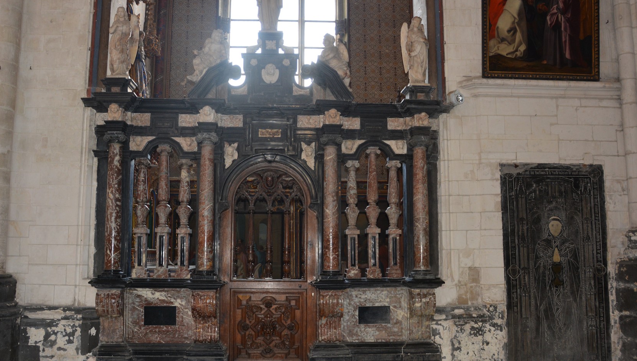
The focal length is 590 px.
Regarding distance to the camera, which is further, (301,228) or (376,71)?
(376,71)

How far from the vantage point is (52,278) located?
682 centimetres

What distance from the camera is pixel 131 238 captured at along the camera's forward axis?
6940 mm

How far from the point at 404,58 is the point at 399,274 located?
264 cm

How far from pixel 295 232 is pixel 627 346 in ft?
13.5

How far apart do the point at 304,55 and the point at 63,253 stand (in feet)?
19.8

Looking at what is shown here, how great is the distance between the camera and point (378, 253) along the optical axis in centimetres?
733

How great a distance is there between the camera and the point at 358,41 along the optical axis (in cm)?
1097

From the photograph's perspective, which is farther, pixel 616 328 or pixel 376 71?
pixel 376 71

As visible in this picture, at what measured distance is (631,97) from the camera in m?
7.17

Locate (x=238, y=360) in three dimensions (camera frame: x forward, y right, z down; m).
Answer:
(6.85, -0.92, 2.06)

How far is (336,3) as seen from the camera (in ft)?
36.8

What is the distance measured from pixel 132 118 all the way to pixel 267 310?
2.76 meters

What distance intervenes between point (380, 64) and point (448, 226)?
4786 mm

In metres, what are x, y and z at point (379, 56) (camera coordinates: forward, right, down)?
(10.99, 1.15, -2.32)

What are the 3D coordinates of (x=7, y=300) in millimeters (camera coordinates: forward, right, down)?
(6546, -3417, 1318)

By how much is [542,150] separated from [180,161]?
4384 mm

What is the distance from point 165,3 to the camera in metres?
10.9

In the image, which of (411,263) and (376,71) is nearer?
(411,263)

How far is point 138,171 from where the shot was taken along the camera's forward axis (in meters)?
7.10

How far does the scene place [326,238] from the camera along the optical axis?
6815mm
